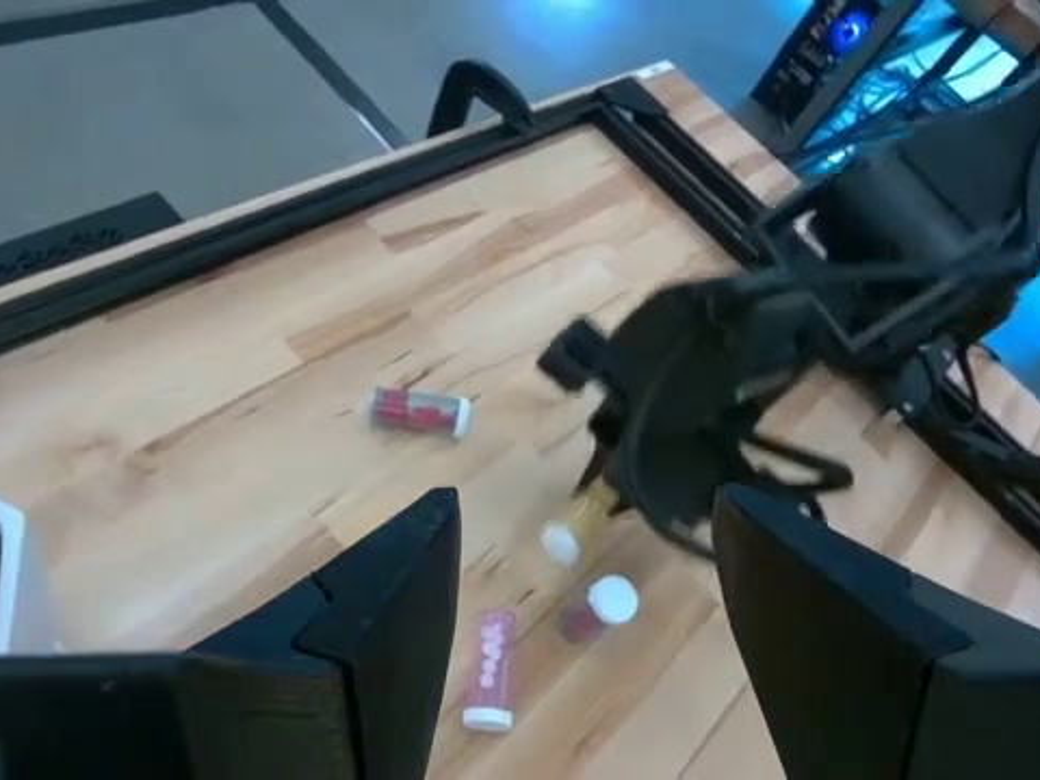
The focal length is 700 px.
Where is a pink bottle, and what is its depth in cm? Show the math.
Position in the image: (488, 716)
Edges: (487, 731), (490, 612)
Span in the image = sqrt((490 - 487)^2 + (731 - 612)^2) = 119 px
Real span: about 6.8 cm
Distance = focal length * real span / span in the image = 700 * 6.8 / 119 = 40.0 cm
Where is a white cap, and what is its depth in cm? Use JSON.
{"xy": [614, 599], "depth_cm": 39.4}
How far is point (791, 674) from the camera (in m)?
0.082
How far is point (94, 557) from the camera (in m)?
0.373
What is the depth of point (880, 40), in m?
1.675
